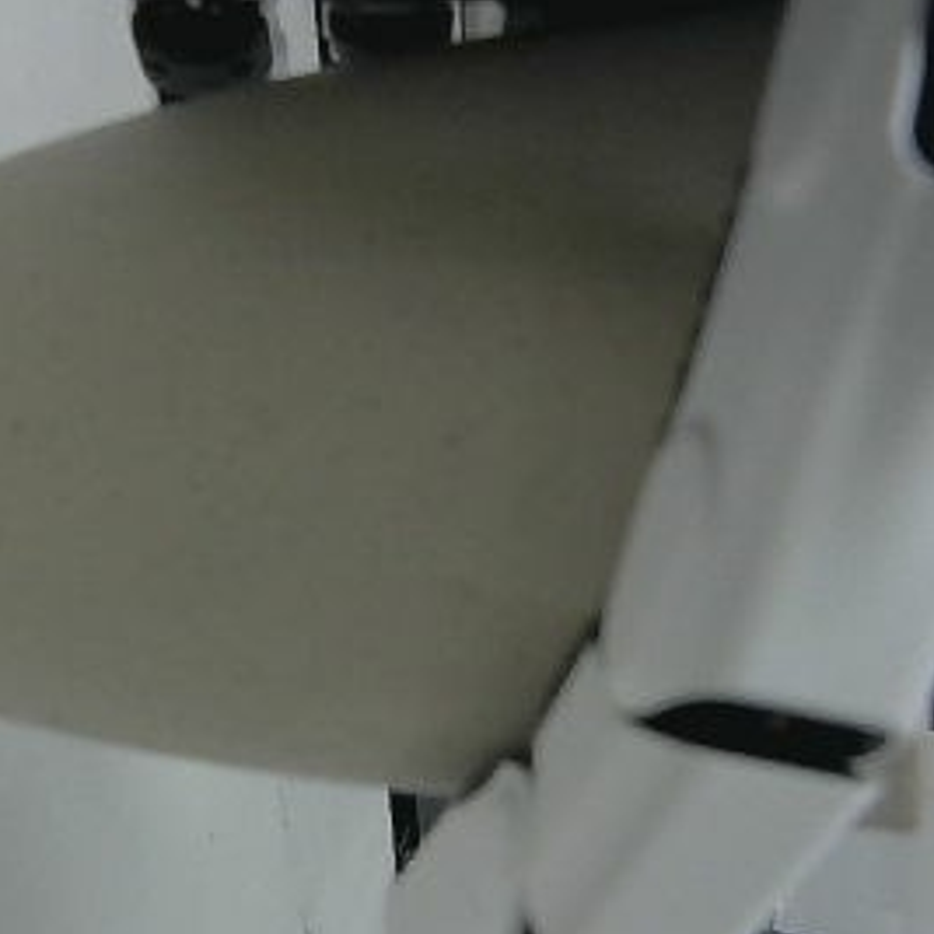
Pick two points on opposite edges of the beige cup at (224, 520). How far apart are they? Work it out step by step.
True size ~ 5.7 cm
Edge pixels: (189, 758), (290, 84)
Apparent size = sqrt((290 - 189)**2 + (758 - 84)**2) = 682 px
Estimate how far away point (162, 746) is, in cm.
13.7
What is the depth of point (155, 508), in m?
0.122
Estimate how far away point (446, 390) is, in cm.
11.2
